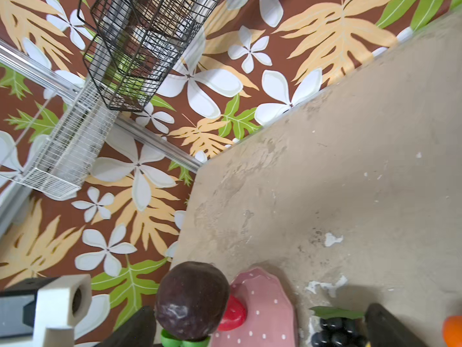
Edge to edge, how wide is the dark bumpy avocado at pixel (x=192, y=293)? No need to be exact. about 55 millimetres
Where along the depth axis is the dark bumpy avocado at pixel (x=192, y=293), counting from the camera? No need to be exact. about 169 millimetres
